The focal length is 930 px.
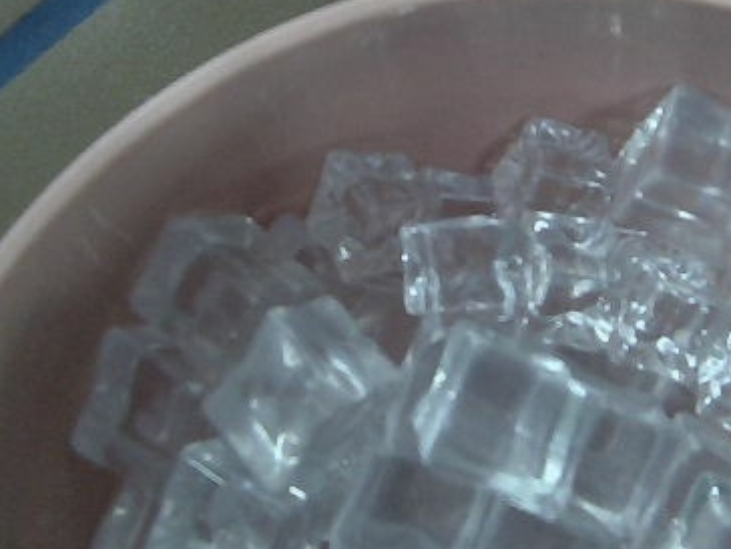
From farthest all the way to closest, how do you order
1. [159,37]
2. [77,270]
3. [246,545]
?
[159,37]
[246,545]
[77,270]

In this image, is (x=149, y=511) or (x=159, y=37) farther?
(x=159, y=37)

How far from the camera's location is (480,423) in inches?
6.50

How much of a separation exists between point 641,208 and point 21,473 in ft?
0.380

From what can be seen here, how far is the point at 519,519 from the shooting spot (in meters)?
0.165

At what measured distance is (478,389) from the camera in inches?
6.51

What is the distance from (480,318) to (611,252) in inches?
1.07

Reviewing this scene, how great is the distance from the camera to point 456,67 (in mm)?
151

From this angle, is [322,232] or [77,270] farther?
[322,232]

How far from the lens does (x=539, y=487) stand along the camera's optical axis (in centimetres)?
16.5

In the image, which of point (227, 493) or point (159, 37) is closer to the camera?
point (227, 493)

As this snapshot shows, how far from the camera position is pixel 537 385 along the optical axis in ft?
0.544

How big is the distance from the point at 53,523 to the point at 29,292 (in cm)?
5.3

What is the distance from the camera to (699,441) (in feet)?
0.544

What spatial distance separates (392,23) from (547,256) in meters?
0.058

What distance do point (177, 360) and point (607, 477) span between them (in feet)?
0.258

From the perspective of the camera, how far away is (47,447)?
0.543 ft

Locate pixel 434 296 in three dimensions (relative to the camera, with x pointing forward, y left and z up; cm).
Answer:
(17.0, -1.3, -0.4)

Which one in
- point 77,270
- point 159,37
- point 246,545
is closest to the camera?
point 77,270

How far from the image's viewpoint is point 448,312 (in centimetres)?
16.9

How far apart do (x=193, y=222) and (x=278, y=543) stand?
5.7cm

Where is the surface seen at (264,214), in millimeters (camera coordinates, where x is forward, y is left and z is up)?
(173, 19, 11)

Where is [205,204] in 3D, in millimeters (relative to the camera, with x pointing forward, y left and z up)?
(162, 27, 12)
